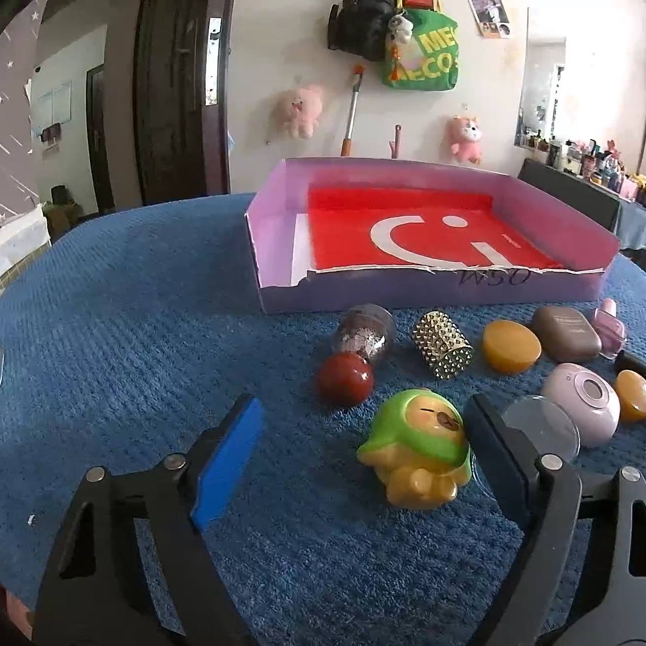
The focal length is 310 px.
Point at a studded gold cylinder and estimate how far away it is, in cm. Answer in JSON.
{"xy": [442, 346], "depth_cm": 15.1}
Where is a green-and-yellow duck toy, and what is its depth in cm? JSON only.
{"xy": [419, 455], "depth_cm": 9.2}
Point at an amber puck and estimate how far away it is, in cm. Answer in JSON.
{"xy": [511, 346], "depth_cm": 16.0}
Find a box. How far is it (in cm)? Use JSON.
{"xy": [463, 293], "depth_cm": 20.0}
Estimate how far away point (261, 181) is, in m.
1.224
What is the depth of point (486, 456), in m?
0.081
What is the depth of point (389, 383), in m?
0.157
